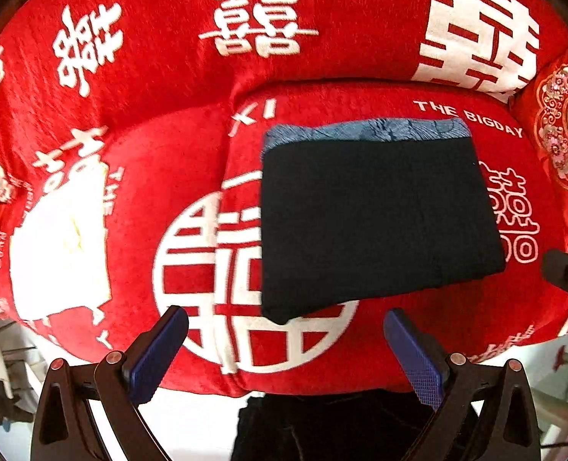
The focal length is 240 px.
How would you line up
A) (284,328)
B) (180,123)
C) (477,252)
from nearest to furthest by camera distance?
1. (477,252)
2. (284,328)
3. (180,123)

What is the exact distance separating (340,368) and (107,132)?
0.646 metres

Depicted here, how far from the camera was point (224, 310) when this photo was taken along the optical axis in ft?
0.923

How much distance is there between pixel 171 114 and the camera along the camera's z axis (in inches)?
15.62

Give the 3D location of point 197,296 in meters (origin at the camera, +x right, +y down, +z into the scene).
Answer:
(-0.118, 0.090, 0.294)

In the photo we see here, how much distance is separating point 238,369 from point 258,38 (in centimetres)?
48.0

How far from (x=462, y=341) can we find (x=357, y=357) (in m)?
0.155

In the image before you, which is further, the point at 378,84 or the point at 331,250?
the point at 378,84

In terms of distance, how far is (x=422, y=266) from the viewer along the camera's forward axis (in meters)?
0.189

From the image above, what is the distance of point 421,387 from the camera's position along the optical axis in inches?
2.51

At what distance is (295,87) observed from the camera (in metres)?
0.373

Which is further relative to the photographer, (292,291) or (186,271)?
(186,271)

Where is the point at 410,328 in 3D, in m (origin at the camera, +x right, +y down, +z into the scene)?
(0.056, 0.043, 0.086)

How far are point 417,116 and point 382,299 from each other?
0.307 m

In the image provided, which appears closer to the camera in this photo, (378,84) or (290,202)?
(290,202)

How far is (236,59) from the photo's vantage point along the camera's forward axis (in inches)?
12.40

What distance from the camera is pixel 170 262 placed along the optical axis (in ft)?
1.003

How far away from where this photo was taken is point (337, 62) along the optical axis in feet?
0.988

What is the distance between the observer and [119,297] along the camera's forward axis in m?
0.293

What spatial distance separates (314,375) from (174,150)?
41.8 centimetres

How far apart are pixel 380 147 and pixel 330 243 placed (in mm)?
118

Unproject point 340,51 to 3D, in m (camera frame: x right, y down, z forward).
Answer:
(0.089, -0.283, 0.282)

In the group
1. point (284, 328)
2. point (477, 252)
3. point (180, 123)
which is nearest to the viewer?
point (477, 252)
